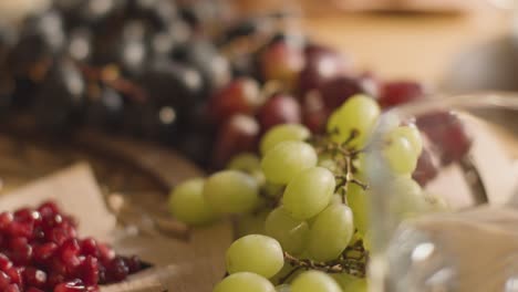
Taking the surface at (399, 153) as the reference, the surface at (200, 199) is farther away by 4 inches.
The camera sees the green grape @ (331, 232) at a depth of 16 inches.
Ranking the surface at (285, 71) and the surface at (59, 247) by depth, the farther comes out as the surface at (285, 71).
